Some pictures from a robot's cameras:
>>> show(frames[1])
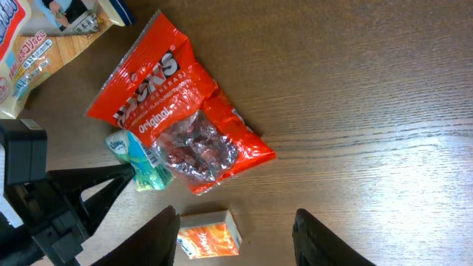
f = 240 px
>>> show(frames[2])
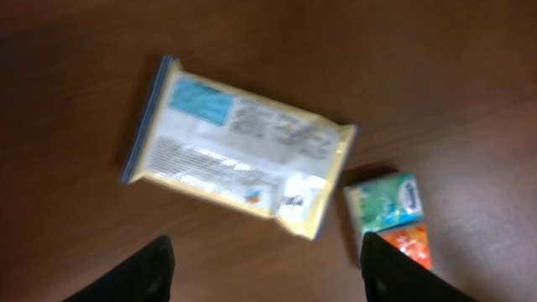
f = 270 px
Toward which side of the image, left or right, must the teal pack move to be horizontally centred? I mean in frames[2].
Left.

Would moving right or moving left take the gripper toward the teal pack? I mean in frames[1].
Left.

